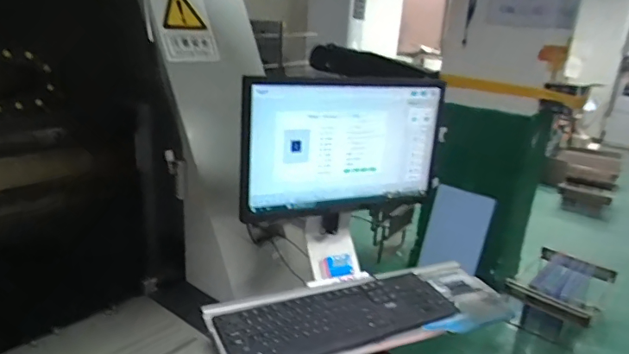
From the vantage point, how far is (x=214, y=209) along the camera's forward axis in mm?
1073

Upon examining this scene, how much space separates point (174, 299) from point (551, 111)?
203.7cm

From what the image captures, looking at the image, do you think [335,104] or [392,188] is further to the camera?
[392,188]

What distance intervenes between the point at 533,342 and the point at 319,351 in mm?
1998

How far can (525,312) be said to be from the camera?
254.8 cm

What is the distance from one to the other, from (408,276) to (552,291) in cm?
186.7

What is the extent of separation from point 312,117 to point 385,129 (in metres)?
0.17

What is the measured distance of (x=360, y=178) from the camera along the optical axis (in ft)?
3.19

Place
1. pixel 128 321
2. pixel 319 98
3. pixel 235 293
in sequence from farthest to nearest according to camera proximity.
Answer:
pixel 235 293 → pixel 128 321 → pixel 319 98

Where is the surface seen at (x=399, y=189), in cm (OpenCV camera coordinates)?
(18.0, 2.7, 102.2)

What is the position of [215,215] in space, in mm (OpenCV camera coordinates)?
(-223, 86, 1071)

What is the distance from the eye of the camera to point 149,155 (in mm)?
1449

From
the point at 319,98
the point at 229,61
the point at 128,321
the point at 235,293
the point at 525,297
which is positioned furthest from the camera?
the point at 525,297

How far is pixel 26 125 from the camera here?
1.14 m

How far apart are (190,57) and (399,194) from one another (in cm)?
57.8

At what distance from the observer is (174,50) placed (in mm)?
1091

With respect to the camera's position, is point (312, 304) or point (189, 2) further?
point (189, 2)

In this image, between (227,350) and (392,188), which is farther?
(392,188)

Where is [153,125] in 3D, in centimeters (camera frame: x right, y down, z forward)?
(-47.4, -15.1, 140.4)

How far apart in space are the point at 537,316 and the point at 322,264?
2004mm

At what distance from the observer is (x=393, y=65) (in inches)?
113.00

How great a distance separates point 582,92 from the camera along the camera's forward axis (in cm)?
227.2

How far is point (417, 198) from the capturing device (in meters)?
1.05
